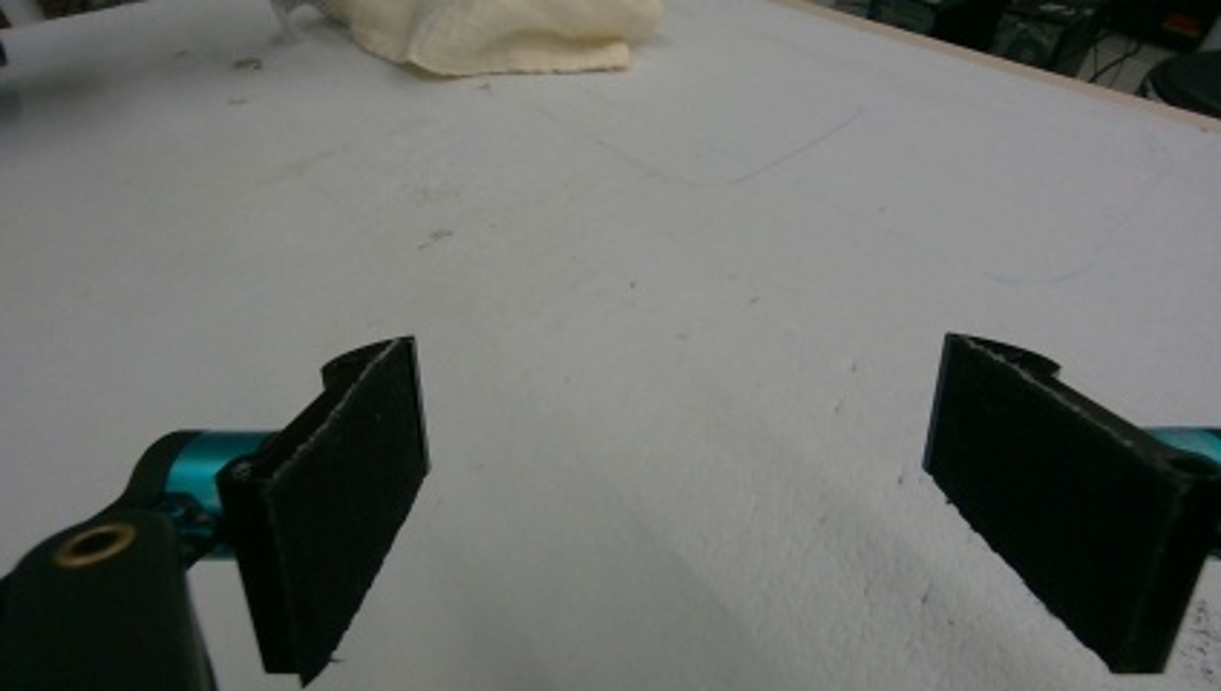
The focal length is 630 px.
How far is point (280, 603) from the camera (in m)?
0.065
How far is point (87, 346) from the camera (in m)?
0.209
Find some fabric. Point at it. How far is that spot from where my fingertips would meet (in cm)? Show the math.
Where the fingertips would meet: pixel (659, 381), depth ≈ 11.2 cm
Fabric: pixel (459, 35), depth ≈ 35.5 cm
Forward = object depth - fingertip depth = 35.5 - 11.2 = 24.3 cm
Right of the fingertips ≈ -9.4 cm
Down from the fingertips ≈ -18.2 cm
Total distance = sqrt(forward^2 + right^2 + down^2) = sqrt(24.3^2 + (-9.4)^2 + (-18.2)^2) = 31.8 cm
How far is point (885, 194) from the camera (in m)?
0.275
